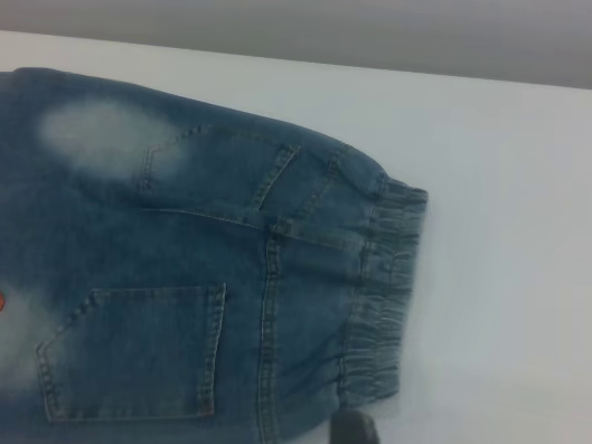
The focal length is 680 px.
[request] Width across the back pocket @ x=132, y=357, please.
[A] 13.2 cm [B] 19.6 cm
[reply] [A] 13.2 cm
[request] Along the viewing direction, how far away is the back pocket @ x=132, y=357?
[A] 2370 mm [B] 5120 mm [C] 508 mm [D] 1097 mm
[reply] [C] 508 mm
